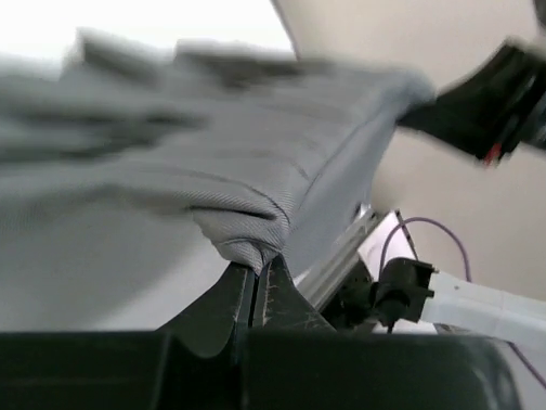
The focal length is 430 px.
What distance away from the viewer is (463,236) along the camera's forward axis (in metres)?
0.869

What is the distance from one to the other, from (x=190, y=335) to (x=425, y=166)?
85.5cm

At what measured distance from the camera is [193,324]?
83 millimetres

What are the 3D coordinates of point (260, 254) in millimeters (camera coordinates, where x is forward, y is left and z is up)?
(136, 4, -16)

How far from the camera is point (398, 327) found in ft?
2.142

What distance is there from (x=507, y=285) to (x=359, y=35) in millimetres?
585

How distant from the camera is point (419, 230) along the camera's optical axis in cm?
92.0

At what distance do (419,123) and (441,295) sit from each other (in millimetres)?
284

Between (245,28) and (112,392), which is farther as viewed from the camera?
(245,28)

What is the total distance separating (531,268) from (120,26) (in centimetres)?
82.2

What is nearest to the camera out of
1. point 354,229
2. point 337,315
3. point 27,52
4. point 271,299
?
point 271,299

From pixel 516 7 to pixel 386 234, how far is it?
1.489ft

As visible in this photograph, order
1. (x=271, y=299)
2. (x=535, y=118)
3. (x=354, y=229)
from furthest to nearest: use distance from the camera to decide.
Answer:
(x=354, y=229)
(x=535, y=118)
(x=271, y=299)

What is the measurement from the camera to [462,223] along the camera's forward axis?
86.1 centimetres

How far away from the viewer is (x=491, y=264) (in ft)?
2.805

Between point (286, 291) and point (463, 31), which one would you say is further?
point (463, 31)

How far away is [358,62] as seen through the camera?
0.857m

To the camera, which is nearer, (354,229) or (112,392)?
(112,392)

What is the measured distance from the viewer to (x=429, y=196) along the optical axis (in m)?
0.879

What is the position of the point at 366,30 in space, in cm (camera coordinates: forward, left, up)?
(82.4, -18.2, 33.6)

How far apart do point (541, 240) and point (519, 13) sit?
402 mm

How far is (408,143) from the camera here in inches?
33.92

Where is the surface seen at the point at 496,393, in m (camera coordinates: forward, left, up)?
(0.032, -0.017, -0.014)
